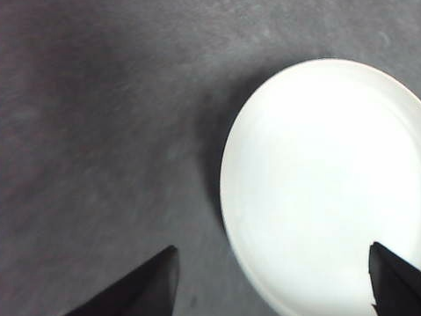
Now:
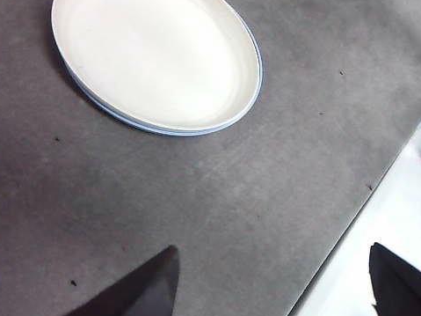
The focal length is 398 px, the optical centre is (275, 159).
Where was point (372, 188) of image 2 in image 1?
out of view
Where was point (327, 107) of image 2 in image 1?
out of view
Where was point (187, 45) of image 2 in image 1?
[372, 175]
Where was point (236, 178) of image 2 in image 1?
out of view
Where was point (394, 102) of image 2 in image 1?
out of view
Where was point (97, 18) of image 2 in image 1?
[273, 134]
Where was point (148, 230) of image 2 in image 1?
out of view
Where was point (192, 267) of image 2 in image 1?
out of view
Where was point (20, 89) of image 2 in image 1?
[166, 229]
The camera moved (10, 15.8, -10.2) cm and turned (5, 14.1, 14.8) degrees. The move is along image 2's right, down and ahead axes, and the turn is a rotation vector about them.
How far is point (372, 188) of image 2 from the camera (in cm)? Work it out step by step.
Match in image 1: out of view, so can't triangulate
Estimated depth ≈ 47.6 cm
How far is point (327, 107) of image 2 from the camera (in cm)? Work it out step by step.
Match in image 1: out of view, so can't triangulate
Estimated depth ≈ 50.0 cm
